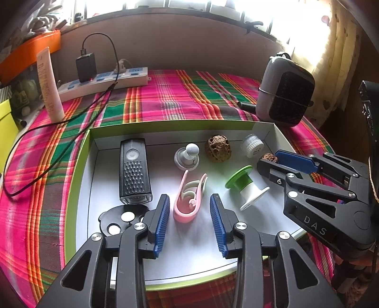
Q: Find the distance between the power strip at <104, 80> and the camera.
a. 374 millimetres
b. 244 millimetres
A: b
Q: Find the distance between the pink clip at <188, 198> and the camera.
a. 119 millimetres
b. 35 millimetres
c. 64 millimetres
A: a
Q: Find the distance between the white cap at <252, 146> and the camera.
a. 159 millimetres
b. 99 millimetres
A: a
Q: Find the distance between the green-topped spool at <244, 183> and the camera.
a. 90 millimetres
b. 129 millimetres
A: b
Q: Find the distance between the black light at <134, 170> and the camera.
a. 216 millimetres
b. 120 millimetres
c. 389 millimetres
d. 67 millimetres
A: b
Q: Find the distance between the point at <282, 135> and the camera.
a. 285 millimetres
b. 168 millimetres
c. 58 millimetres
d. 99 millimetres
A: b
